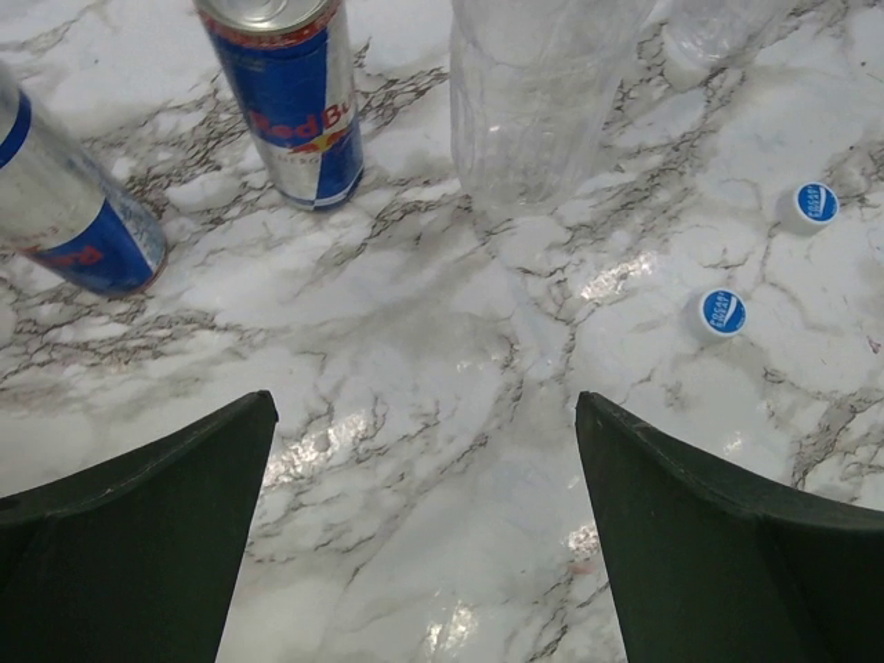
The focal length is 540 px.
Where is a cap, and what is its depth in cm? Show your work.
Location: (808, 207)
Edges: (798, 186), (819, 230)
Size in the image = √((819 - 798)² + (230 - 186)²) = 49 px
Real size ≈ 2.9 cm
Distance from the camera = focal length × real size / size in the image = 540 × 2.9 / 49 = 32.0 cm
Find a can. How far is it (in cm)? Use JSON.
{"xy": [283, 49], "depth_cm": 18.6}
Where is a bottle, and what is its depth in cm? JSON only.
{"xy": [707, 33], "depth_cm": 36.0}
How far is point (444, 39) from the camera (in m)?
0.342
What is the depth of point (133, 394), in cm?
27.4
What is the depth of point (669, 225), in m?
0.323
